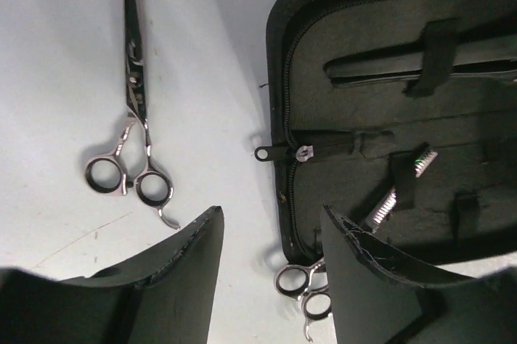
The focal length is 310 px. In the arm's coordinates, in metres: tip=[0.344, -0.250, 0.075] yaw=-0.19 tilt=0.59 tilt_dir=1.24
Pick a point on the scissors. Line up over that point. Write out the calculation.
Scissors: pixel (134, 56)
Where the gripper would land: (263, 175)
Error right in the picture ≈ -0.073 m
Error up in the picture ≈ 0.074 m
Picture right, in the arm's axes = (cos(yaw), sin(yaw)) = (cos(-0.19), sin(-0.19)) = (0.982, -0.189)
Picture up, in the arm's axes = (-sin(yaw), cos(yaw)) = (0.189, 0.982)
Move = error right × picture right + error up × picture up = -0.073 × (0.982, -0.189) + 0.074 × (0.189, 0.982) = (-0.058, 0.086) m
Goal = tip + move = (0.344, -0.250) + (-0.058, 0.086) = (0.286, -0.164) m
Distance to move = √((-0.058)² + 0.086²) = 0.104 m
Lined up already (within 0.02 m)? 0.104 ≥ 0.02, so no
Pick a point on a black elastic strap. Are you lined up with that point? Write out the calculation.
Black elastic strap: pixel (440, 30)
Where the gripper would land: (263, 175)
Error right in the picture ≈ 0.105 m
Error up in the picture ≈ 0.089 m
Picture right, in the arm's axes = (cos(yaw), sin(yaw)) = (cos(-0.19), sin(-0.19)) = (0.982, -0.189)
Picture up, in the arm's axes = (-sin(yaw), cos(yaw)) = (0.189, 0.982)
Move = error right × picture right + error up × picture up = 0.105 × (0.982, -0.189) + 0.089 × (0.189, 0.982) = (0.120, 0.068) m
Goal = tip + move = (0.344, -0.250) + (0.120, 0.068) = (0.464, -0.182) m
Distance to move = √(0.120² + 0.068²) = 0.138 m
Lined up (within 0.02 m)? 0.138 ≥ 0.02, so no
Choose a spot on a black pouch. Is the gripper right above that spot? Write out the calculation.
Black pouch: pixel (399, 75)
Where the gripper would land: (263, 175)
Error right in the picture ≈ 0.082 m
Error up in the picture ≈ 0.064 m
Picture right, in the arm's axes = (cos(yaw), sin(yaw)) = (cos(-0.19), sin(-0.19)) = (0.982, -0.189)
Picture up, in the arm's axes = (-sin(yaw), cos(yaw)) = (0.189, 0.982)
Move = error right × picture right + error up × picture up = 0.082 × (0.982, -0.189) + 0.064 × (0.189, 0.982) = (0.093, 0.047) m
Goal = tip + move = (0.344, -0.250) + (0.093, 0.047) = (0.437, -0.203) m
Distance to move = √(0.093² + 0.047²) = 0.104 m
Lined up (within 0.02 m)? 0.104 ≥ 0.02, so no
